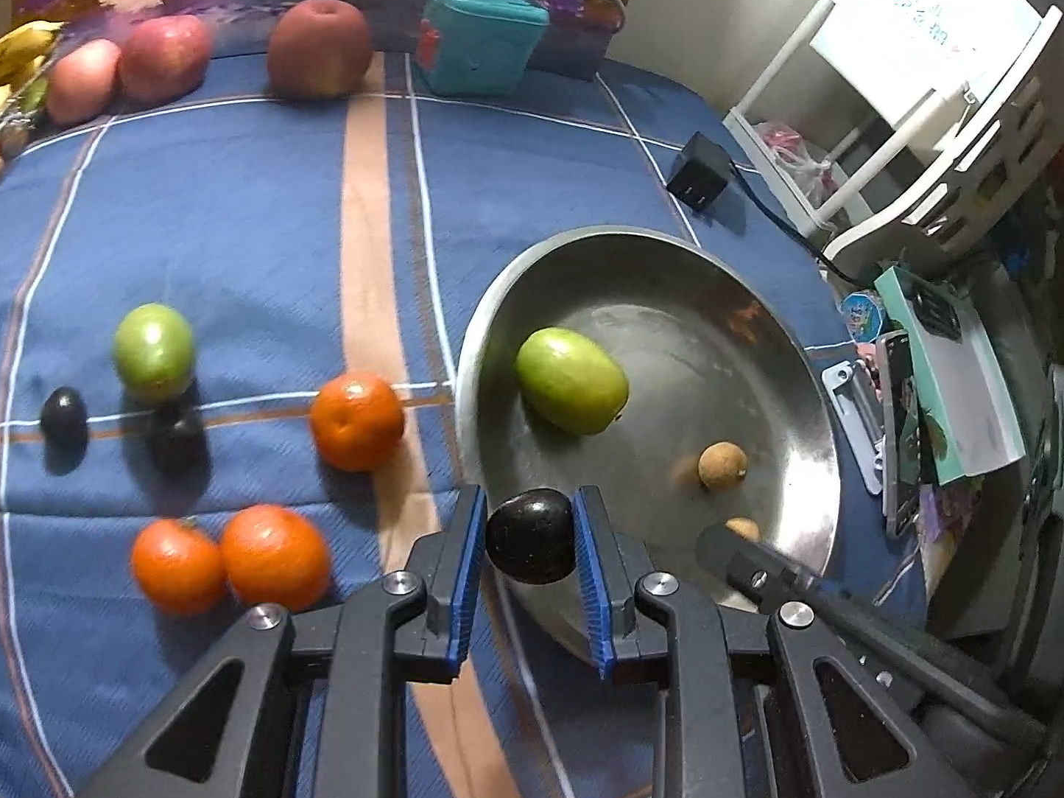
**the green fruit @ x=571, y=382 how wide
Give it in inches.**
Looks like 2 inches.

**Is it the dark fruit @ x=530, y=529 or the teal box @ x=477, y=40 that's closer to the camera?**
the dark fruit

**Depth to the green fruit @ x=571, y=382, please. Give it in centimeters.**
Around 18 centimeters.

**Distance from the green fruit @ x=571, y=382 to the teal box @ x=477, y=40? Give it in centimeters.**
25 centimeters or so.

